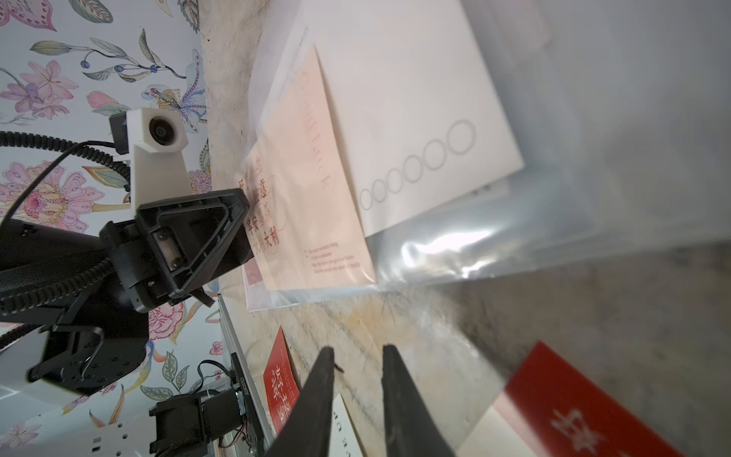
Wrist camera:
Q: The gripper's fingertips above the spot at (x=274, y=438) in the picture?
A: yes
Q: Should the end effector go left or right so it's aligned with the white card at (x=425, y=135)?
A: right
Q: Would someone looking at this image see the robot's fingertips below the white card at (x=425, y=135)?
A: yes
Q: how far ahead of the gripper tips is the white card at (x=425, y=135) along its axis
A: around 1.8 centimetres
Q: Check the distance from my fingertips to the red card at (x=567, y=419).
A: around 6.3 centimetres
